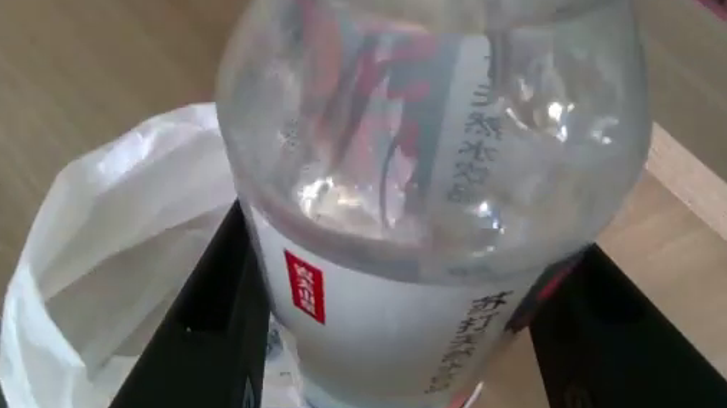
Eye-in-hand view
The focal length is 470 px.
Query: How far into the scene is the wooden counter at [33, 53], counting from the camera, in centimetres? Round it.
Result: About 45 cm.
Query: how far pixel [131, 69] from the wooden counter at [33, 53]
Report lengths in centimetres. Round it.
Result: They're about 9 cm apart.
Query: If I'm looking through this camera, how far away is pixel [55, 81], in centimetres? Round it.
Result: Roughly 45 cm.
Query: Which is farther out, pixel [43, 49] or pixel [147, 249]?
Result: That would be pixel [43, 49].
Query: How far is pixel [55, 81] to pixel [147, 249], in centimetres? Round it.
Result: Somewhere around 21 cm.
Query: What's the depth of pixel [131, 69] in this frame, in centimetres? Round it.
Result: The camera is 49 cm from pixel [131, 69].
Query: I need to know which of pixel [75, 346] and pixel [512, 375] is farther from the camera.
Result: Pixel [512, 375], I'd say.
